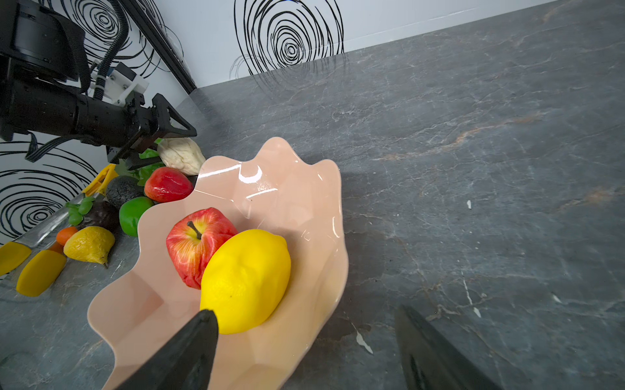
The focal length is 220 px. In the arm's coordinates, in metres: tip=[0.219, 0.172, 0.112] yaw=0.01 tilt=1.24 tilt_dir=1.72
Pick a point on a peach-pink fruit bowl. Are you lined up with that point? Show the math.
Peach-pink fruit bowl: at (305, 189)
Spot straight below the gripper: (354, 356)
Offset right in the image ≈ -0.024 m
Offset up in the image ≈ 0.137 m
Image right, in the arm's axes = (cos(yaw), sin(yaw)) = (cos(0.01), sin(0.01)) = (1.000, 0.010)
Image up, in the arm's axes = (-sin(yaw), cos(yaw)) = (-0.010, 1.000)
Move = offset right × image right + offset up × image up = -0.024 × (1.000, 0.010) + 0.137 × (-0.010, 1.000) = (-0.025, 0.137) m
Goal = tip + move = (0.219, 0.172) + (-0.025, 0.137) = (0.194, 0.309) m
Length of the move = √((-0.025)² + 0.137²) = 0.139 m
Lined up (within 0.02 m)? 0.139 ≥ 0.02, so no
